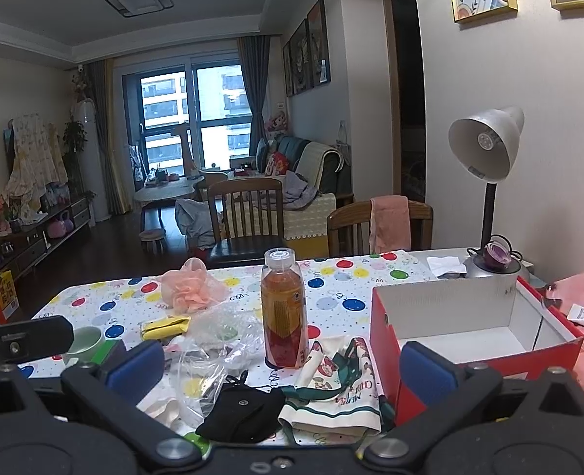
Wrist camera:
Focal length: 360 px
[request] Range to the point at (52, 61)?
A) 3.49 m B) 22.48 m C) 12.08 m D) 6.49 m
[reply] A)
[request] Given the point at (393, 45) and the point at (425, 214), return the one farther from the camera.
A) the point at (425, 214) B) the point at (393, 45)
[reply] B)
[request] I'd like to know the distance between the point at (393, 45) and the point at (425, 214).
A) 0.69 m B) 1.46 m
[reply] B)
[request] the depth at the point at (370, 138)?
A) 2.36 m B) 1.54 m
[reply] A)
